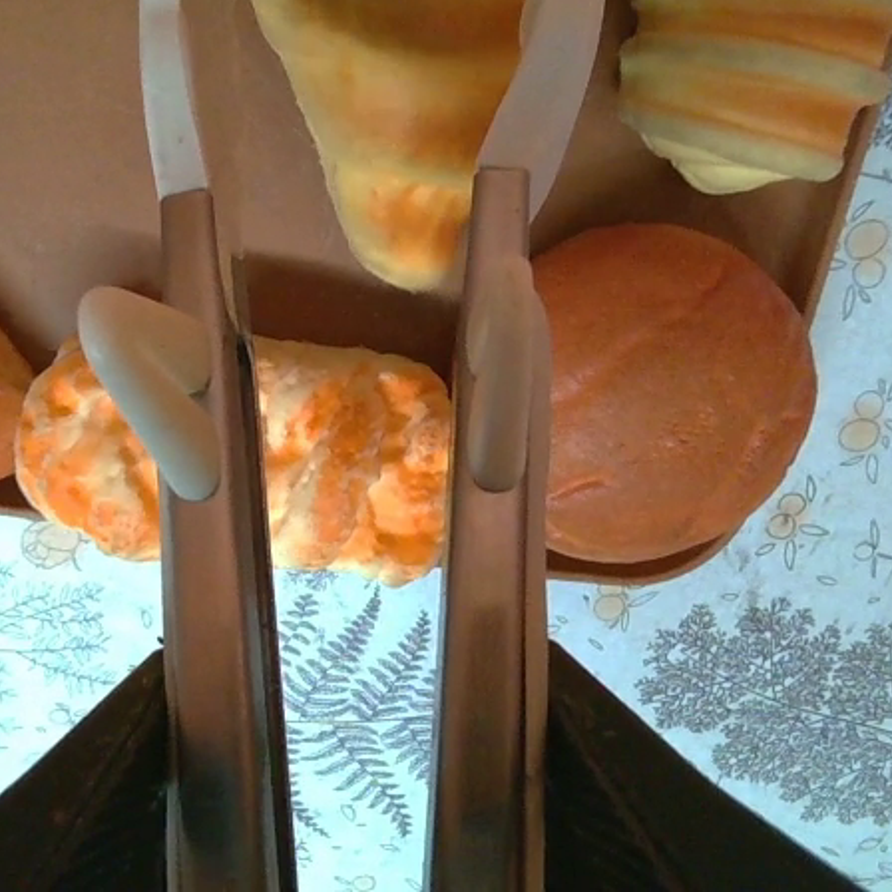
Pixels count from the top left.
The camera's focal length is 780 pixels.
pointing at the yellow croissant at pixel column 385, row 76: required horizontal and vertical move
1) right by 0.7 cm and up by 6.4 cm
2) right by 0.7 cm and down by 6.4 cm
1) right by 0.7 cm and up by 6.4 cm

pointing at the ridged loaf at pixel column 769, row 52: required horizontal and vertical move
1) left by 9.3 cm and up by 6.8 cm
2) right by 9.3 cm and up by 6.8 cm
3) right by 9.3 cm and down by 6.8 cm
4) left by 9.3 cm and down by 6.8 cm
2) right by 9.3 cm and up by 6.8 cm

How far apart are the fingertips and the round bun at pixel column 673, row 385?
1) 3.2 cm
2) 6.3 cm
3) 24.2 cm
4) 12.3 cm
4) 12.3 cm

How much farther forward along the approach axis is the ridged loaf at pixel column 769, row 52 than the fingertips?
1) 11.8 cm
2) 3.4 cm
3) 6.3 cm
1) 11.8 cm

